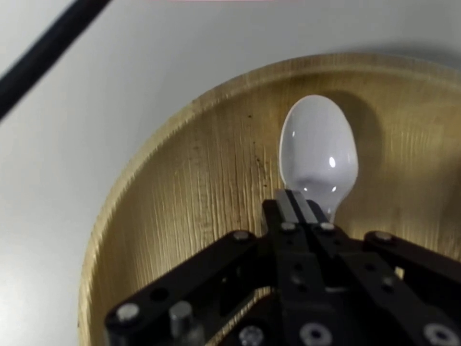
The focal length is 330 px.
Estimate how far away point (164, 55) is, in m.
0.194
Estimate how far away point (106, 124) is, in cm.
19.7
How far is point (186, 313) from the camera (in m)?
0.085
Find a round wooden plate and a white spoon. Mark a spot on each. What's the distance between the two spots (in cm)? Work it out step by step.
Round wooden plate: pixel (190, 192), depth ≈ 18.2 cm
White spoon: pixel (319, 144), depth ≈ 16.9 cm
Gap across the image ≈ 7.2 cm
Depth gap = 18.2 - 16.9 = 1.3 cm
Straight-line distance = √(gap across the image² + depth gap²) = √(7.2² + 1.3²) = 7.3 cm
